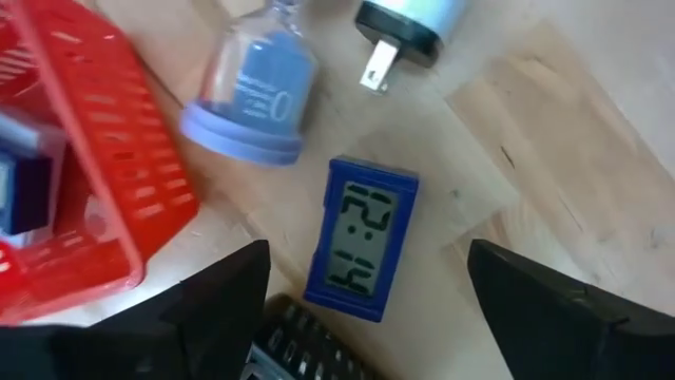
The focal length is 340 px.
(1) Judging by the image, how wide do you think the small blue digital clock seen at (360, 250) is? I need it in cm.
Solution: It measures about 3.1 cm.
(2) In the real world, how long is the small blue digital clock seen at (360, 250)? I need it in cm.
Solution: Maybe 6.1 cm.
(3) Distance of the white plug seen at (406, 25) relative to the small blue digital clock seen at (360, 250)? I need it in cm.
Solution: It's about 8.0 cm.
(4) How far into the scene is the white plug seen at (406, 25), counting from the camera? I need it in cm.
Solution: 10.0 cm from the camera.
